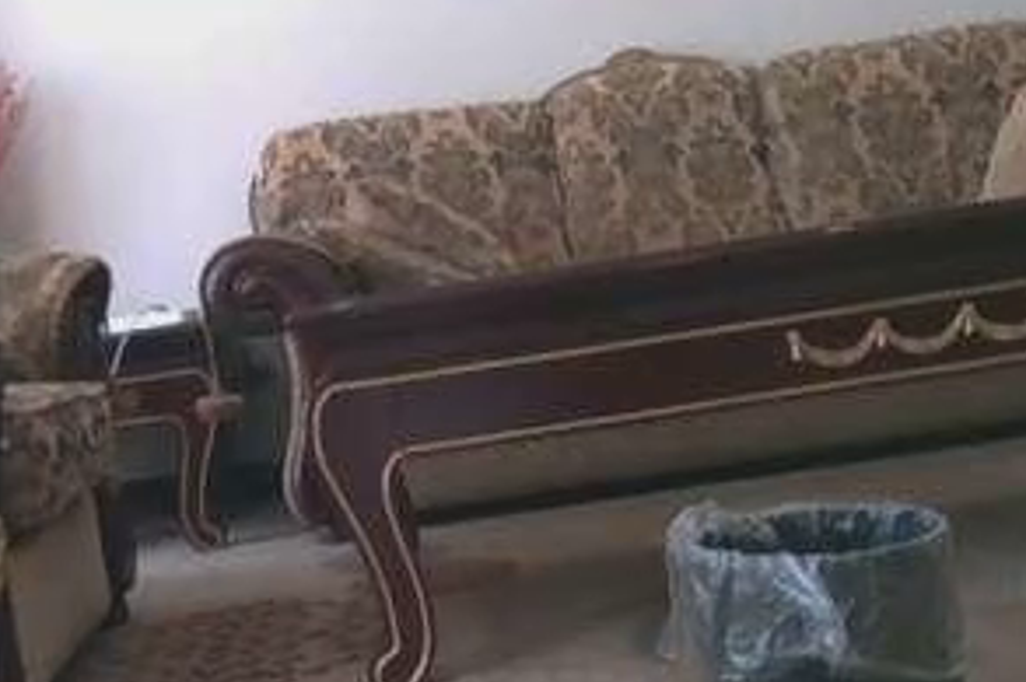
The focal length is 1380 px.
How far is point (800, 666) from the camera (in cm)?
108.7
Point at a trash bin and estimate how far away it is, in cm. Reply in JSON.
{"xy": [821, 613], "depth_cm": 107.1}
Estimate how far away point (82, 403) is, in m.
2.011
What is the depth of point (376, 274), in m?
2.889
